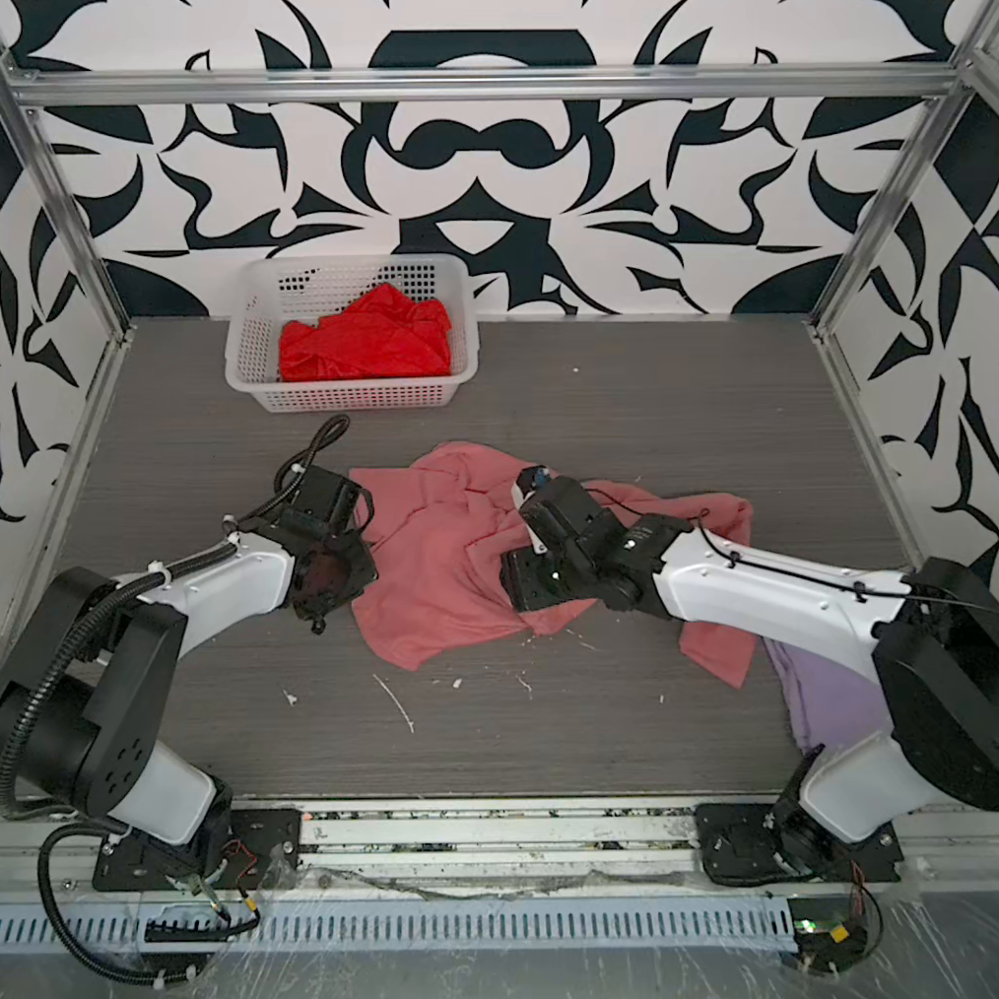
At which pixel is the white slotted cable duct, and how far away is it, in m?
(545, 923), 0.715 m
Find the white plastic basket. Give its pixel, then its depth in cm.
(306, 331), 118.8 cm
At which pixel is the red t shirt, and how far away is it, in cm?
(386, 333), 113.9 cm
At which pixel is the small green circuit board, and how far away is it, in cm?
(824, 929), 71.9 cm
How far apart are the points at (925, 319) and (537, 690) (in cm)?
73.9
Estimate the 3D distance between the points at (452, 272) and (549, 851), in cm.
78.7
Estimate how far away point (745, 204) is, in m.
1.13
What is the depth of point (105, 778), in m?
0.45
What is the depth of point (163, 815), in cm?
59.7
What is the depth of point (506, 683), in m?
0.86
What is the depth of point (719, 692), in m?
0.86
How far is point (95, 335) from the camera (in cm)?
125.4
